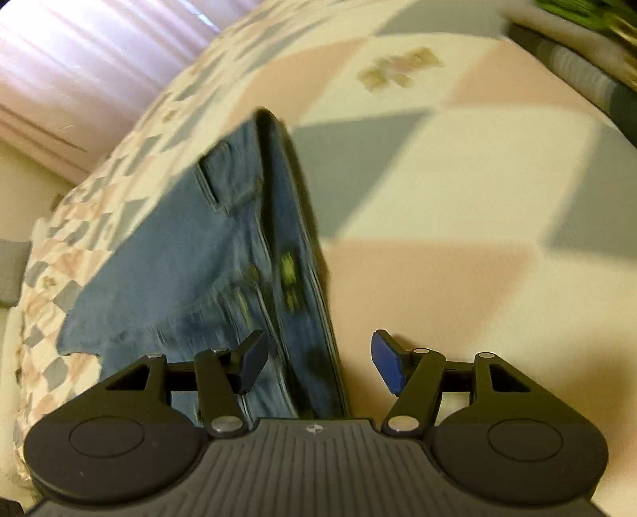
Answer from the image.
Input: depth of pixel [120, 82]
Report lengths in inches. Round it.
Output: 50 inches
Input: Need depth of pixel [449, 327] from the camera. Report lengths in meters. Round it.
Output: 0.15 meters
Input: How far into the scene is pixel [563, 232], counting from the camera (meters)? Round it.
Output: 0.12 meters
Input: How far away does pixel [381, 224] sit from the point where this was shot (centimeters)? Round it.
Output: 19 centimeters
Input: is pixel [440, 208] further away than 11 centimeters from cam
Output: yes
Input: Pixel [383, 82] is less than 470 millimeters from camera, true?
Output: yes
